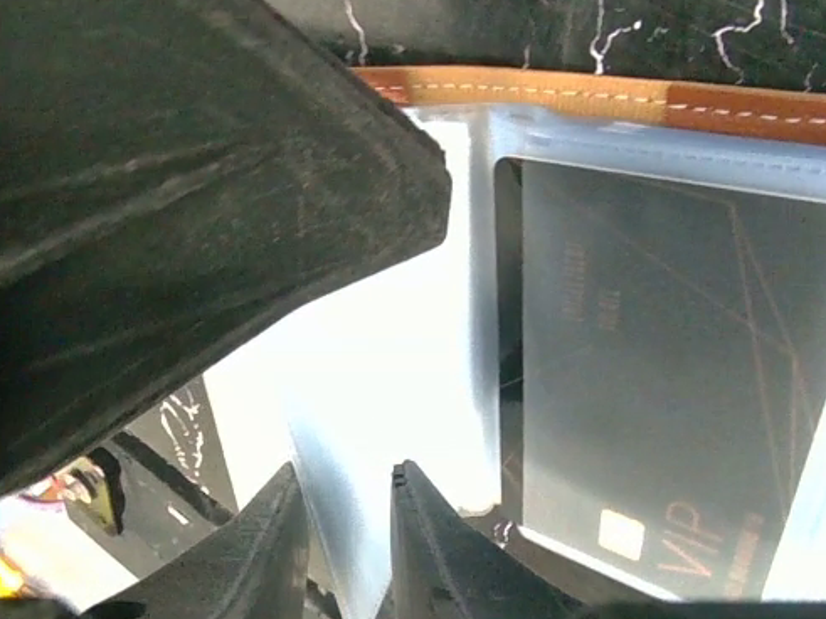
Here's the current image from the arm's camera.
1. How far apart are the fingertips and the dark credit card located at (685, 372)? I need it in cm. Number only.
6.6
